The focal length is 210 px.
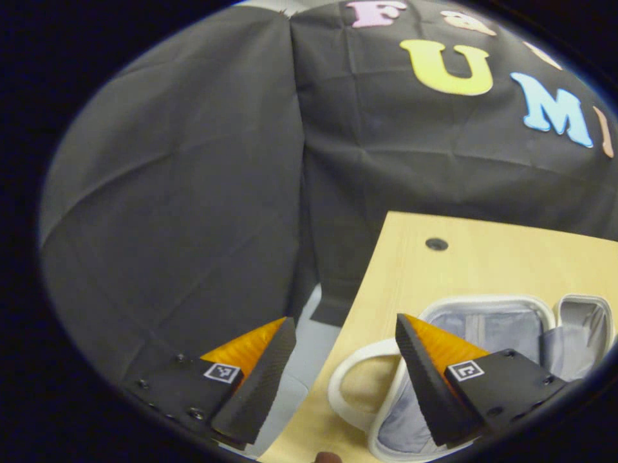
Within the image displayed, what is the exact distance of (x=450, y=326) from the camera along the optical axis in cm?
24.1

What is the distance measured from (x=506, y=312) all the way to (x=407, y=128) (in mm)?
752

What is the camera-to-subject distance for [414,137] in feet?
2.08

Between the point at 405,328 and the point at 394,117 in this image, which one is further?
the point at 394,117

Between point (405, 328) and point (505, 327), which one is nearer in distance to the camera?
point (405, 328)

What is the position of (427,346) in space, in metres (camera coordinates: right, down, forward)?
(0.060, 0.070, 0.079)

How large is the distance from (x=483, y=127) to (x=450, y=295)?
697mm

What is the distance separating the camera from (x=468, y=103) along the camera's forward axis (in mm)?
433

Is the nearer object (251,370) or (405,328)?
(251,370)

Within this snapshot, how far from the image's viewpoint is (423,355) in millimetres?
73

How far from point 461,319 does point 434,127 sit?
2.403 ft

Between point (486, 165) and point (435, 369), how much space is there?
2.717ft

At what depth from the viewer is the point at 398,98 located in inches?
23.05

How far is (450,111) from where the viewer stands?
0.50 meters

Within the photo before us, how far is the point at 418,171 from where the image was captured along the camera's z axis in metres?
0.68

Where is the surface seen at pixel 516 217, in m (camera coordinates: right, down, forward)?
(0.820, -0.075, 0.506)

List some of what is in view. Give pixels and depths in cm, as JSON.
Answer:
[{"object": "suitcase", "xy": [486, 334], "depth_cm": 19.7}]

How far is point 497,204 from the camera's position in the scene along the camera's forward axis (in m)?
0.54
